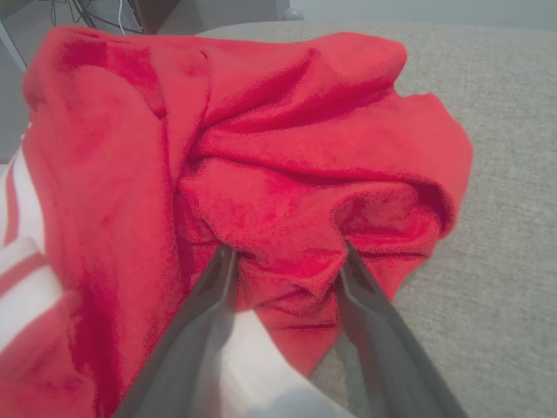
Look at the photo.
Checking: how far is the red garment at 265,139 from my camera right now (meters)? About 0.109m.
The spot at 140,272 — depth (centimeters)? About 9.3cm.
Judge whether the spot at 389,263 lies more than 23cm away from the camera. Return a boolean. False
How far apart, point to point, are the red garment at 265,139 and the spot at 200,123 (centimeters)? About 2.4cm.
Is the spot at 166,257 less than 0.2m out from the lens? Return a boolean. True
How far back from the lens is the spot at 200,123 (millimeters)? About 114mm.
